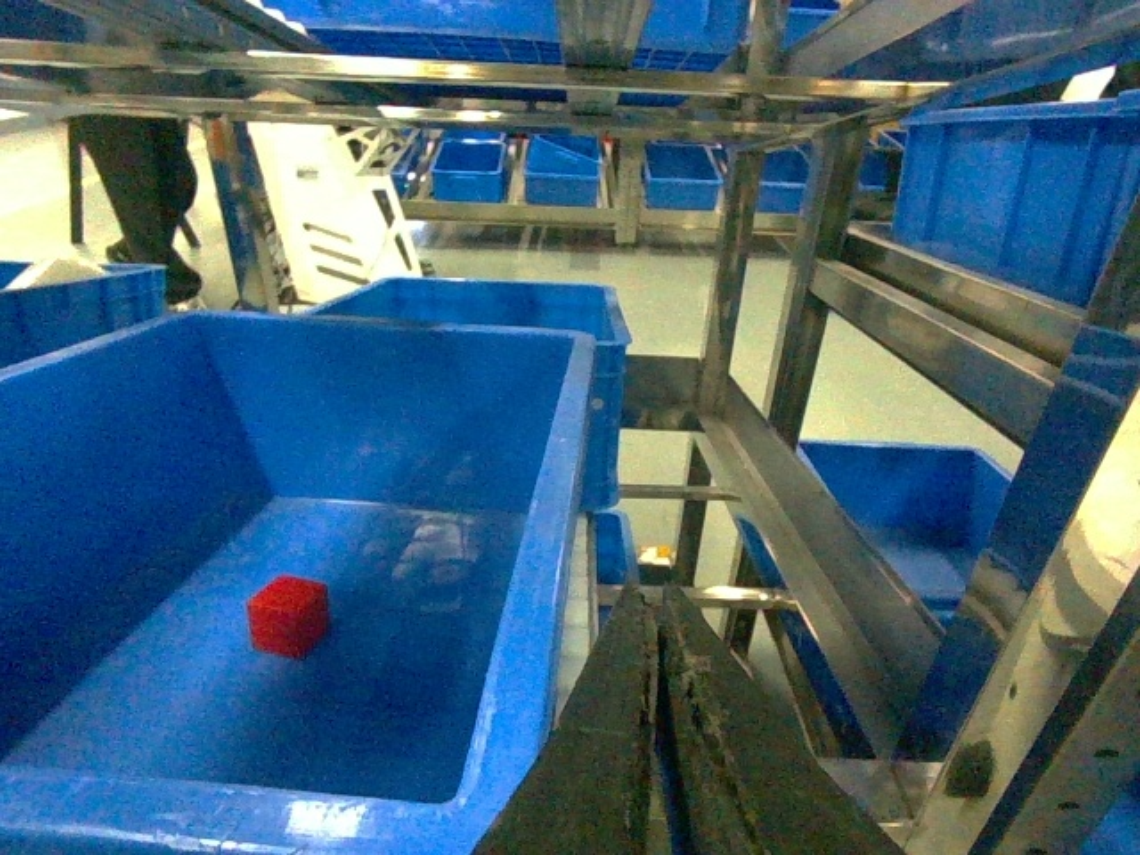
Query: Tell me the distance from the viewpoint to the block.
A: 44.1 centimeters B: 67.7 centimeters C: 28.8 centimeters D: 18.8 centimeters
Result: A
